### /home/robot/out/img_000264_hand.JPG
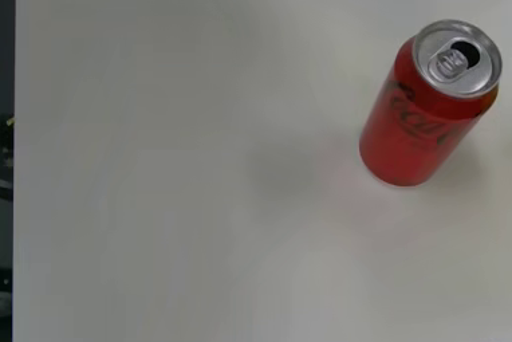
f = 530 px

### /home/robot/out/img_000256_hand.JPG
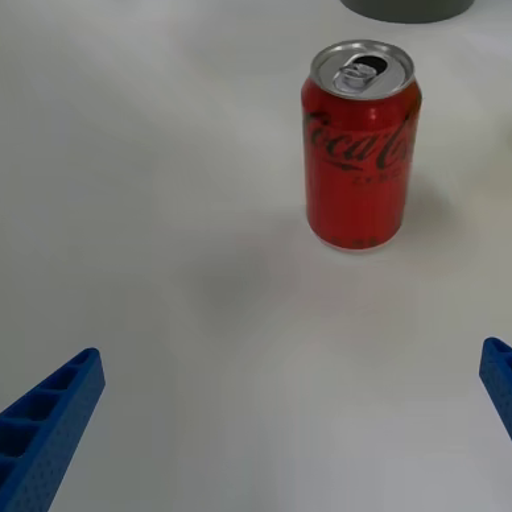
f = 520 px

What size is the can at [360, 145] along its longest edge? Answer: 0.130 metres.
